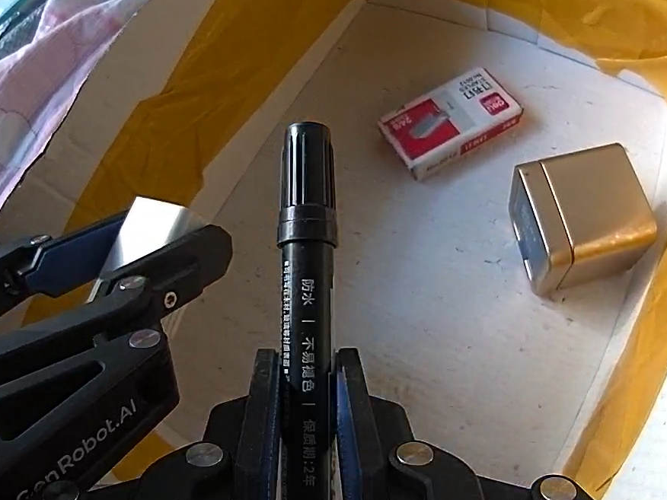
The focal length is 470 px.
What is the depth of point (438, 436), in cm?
18.8
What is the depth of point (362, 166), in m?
0.251
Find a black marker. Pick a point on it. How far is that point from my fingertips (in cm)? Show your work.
Where the fingertips would meet: at (305, 370), depth ≈ 12.9 cm
Black marker: at (308, 189), depth ≈ 12.1 cm
Forward = object depth − fingertip depth = 12.1 − 12.9 = -0.8 cm
Right of the fingertips ≈ 0.1 cm
Down from the fingertips ≈ -5.0 cm
Distance = √(forward² + right² + down²) = √((-0.8)² + 0.1² + (-5.0)²) = 5.1 cm
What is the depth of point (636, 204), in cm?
15.4
